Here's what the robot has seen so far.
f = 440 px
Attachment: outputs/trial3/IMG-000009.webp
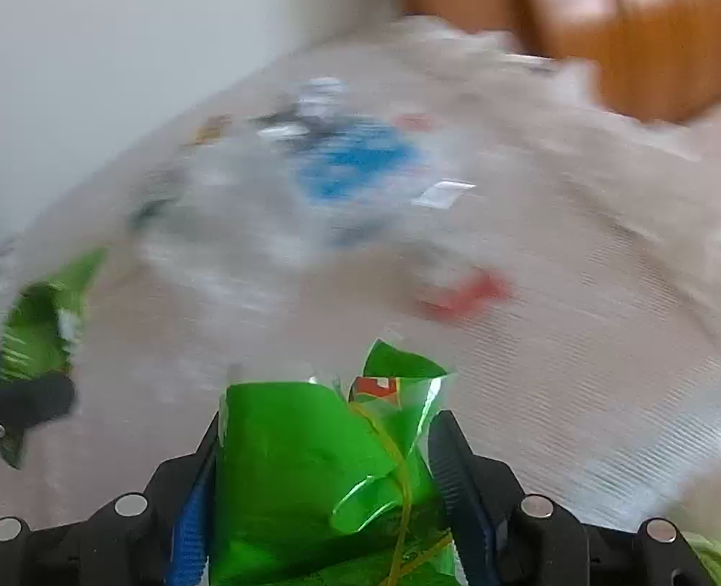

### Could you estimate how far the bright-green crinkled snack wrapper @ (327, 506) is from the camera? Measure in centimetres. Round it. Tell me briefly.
The bright-green crinkled snack wrapper @ (327, 506) sits about 8 centimetres away.

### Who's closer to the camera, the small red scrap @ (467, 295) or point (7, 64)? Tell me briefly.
The small red scrap @ (467, 295) sits closer.

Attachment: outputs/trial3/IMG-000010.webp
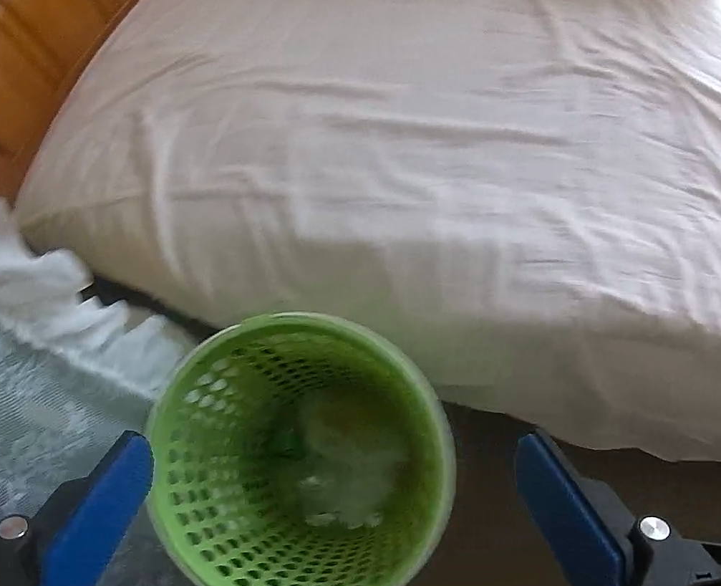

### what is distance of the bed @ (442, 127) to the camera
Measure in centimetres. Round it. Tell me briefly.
The depth is 46 centimetres.

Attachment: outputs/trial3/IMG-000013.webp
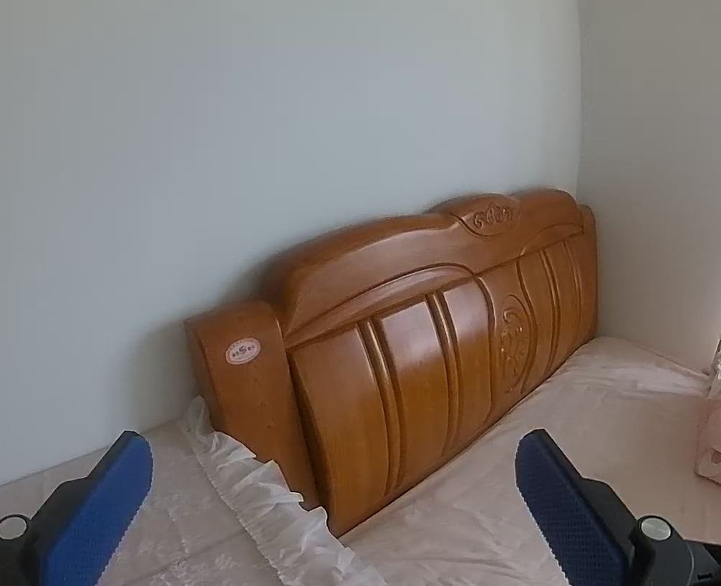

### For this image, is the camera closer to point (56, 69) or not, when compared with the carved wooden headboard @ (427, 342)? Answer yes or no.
yes

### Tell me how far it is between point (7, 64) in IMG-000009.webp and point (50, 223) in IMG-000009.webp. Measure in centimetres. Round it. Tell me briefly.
I get 24 centimetres.

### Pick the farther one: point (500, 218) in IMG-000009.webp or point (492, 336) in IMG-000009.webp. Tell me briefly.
It's point (500, 218) in IMG-000009.webp.

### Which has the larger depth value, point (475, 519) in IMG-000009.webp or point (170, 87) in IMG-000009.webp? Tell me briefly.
Point (170, 87) in IMG-000009.webp sits farther back.

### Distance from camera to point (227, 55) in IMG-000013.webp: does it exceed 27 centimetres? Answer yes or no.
yes

